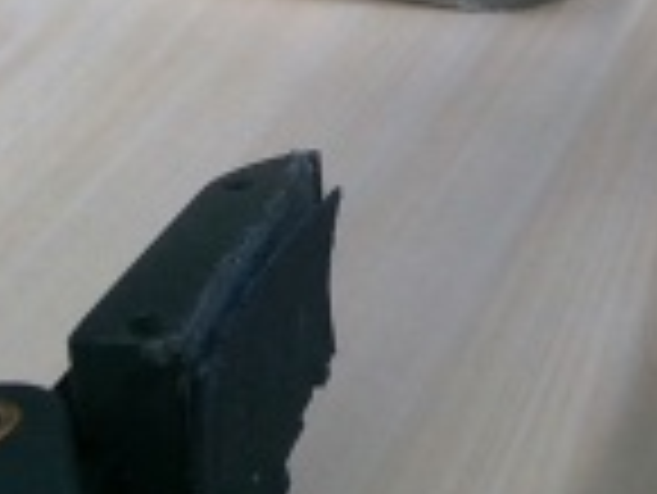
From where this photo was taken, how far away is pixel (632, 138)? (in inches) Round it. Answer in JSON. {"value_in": 8}
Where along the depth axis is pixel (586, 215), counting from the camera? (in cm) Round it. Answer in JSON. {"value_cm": 19}
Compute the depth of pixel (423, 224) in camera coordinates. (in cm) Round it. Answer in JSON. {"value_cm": 20}
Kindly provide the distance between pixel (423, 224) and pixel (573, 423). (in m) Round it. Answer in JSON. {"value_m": 0.05}
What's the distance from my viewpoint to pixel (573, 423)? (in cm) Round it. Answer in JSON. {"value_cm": 17}
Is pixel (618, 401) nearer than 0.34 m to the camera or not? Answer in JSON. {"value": true}
